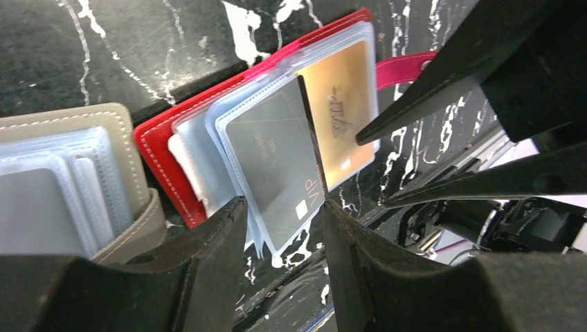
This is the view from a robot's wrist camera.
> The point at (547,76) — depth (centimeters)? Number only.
12.7
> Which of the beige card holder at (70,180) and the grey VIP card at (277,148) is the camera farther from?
grey VIP card
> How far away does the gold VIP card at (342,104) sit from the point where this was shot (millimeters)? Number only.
179
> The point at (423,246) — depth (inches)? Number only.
16.7
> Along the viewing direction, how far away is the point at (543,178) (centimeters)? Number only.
11.3
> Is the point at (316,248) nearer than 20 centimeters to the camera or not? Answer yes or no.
no
